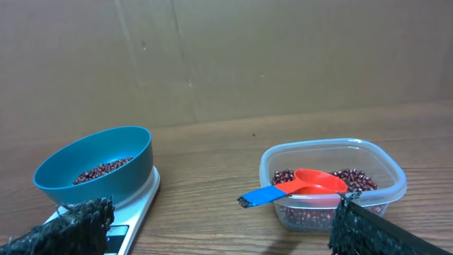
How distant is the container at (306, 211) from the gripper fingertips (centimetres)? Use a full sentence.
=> The Euclidean distance from the gripper fingertips to the container at (306, 211) is 19.6 centimetres.
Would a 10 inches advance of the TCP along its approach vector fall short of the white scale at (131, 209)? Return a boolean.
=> false
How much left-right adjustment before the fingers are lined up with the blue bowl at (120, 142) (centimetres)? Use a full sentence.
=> In the left-right direction, the blue bowl at (120, 142) is displaced from the claw by 19.6 centimetres to the left.
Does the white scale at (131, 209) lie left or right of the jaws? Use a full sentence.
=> The side of the gripper that the white scale at (131, 209) is on is the left.
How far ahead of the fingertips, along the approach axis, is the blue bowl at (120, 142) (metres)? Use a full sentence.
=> The gripper's remaining advance to be level with the blue bowl at (120, 142) is 0.302 metres.
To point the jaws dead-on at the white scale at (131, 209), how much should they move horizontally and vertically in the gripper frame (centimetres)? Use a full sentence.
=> Aligning the claw with the white scale at (131, 209) in the tool frame takes 14.0 centimetres to the left and 18.2 centimetres down.
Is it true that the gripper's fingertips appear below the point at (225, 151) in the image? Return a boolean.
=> True.
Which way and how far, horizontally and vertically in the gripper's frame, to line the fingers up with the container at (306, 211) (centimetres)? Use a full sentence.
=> In the gripper's own frame, pointing the fingers straight at the container at (306, 211) calls for a shift of 9.1 centimetres to the right and 12.2 centimetres down.
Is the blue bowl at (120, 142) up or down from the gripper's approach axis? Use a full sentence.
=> For pointing at the blue bowl at (120, 142), the required vertical shift in the gripper's own frame is down.
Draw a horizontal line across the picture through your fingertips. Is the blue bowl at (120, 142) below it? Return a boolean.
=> False.
